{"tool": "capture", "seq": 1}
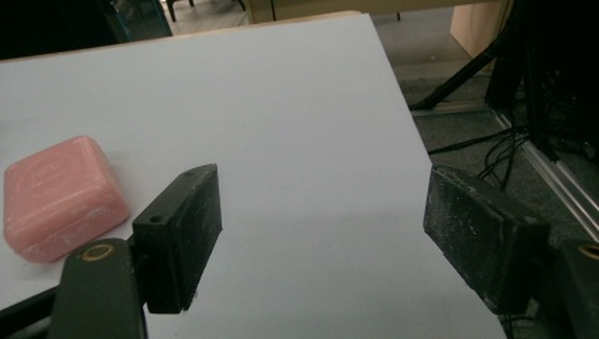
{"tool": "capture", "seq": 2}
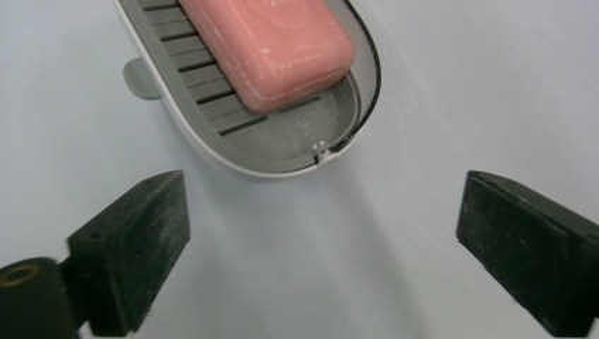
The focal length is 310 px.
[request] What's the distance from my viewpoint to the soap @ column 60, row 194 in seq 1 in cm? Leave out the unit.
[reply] 15.5
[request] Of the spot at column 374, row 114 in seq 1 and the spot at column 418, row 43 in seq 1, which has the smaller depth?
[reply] spot at column 374, row 114 in seq 1
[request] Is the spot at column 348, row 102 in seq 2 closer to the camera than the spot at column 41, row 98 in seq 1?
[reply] yes
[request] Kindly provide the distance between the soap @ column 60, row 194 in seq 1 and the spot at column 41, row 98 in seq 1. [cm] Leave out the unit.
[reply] 27.7
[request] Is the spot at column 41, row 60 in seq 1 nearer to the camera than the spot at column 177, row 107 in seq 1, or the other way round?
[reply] spot at column 177, row 107 in seq 1
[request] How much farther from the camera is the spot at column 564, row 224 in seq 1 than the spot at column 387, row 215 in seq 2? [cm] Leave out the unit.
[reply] 62.6
